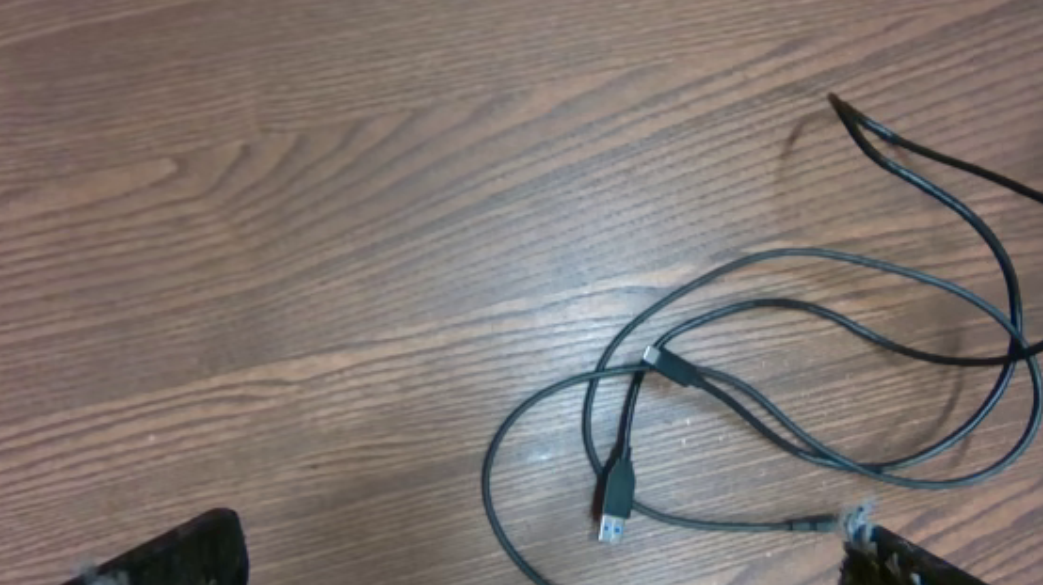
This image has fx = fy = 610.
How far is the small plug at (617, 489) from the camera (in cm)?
29.4
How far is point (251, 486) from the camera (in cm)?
30.5
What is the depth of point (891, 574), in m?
0.08
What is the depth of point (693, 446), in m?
0.33
